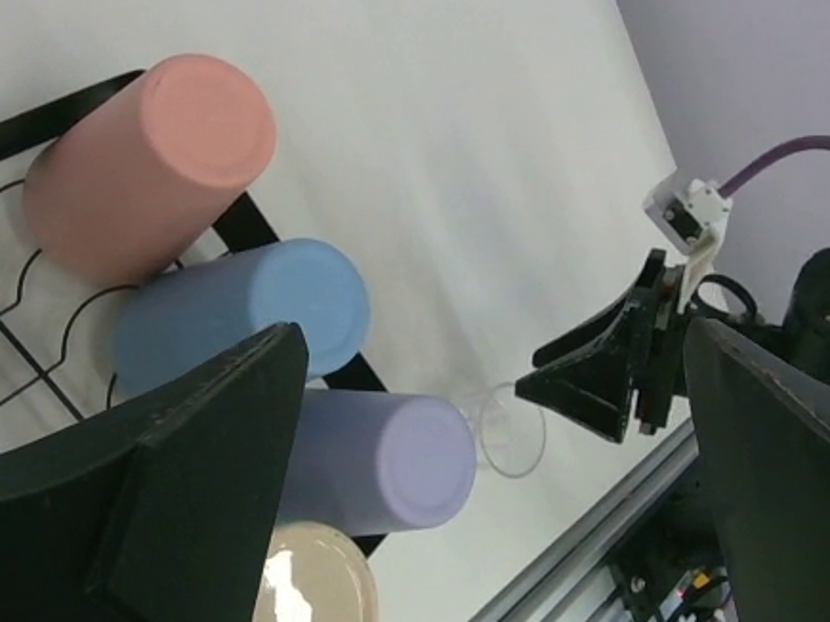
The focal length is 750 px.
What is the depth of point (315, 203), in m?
0.522
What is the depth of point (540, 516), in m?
0.602
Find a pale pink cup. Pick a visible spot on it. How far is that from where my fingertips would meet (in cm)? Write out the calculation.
Where the fingertips would meet: pixel (491, 339), depth ≈ 14.9 cm
Pale pink cup: pixel (147, 170), depth ≈ 30.4 cm
Ahead = object depth - fingertip depth = 30.4 - 14.9 = 15.5 cm
Right of the fingertips ≈ -14.0 cm
Down from the fingertips ≈ -4.9 cm
Straight-line distance = √(ahead² + right² + down²) = √(15.5² + (-14.0)² + (-4.9)²) = 21.5 cm
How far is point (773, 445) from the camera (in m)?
0.101
